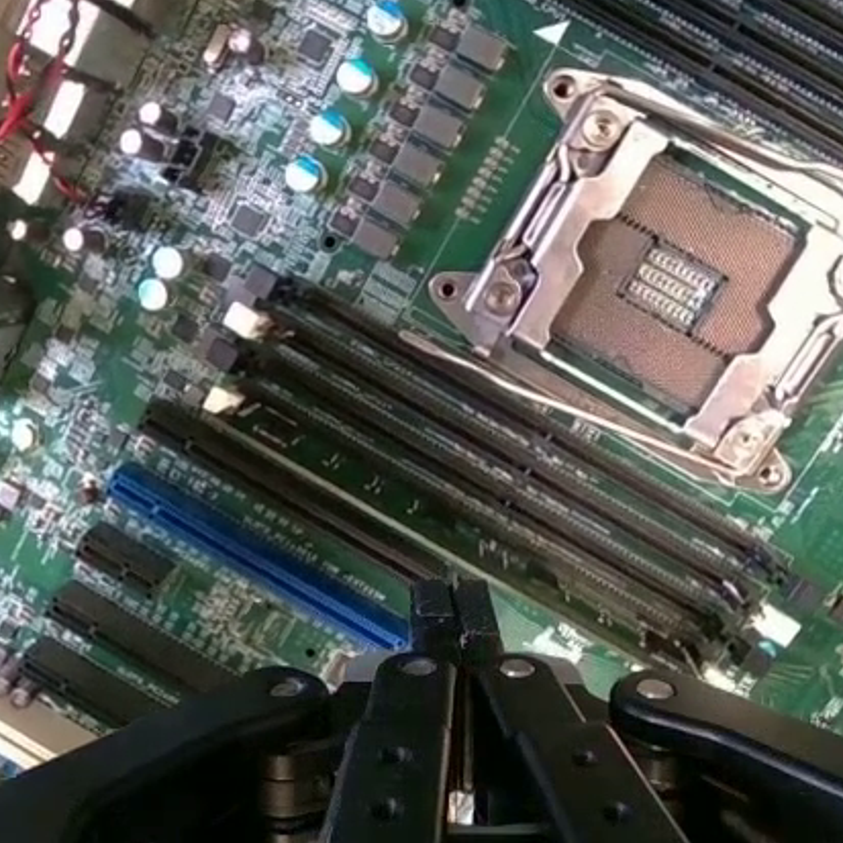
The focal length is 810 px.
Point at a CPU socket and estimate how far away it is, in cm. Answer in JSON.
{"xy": [674, 278], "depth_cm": 19.7}
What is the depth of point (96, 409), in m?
0.221
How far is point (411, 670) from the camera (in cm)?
11.1
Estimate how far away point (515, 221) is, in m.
0.195
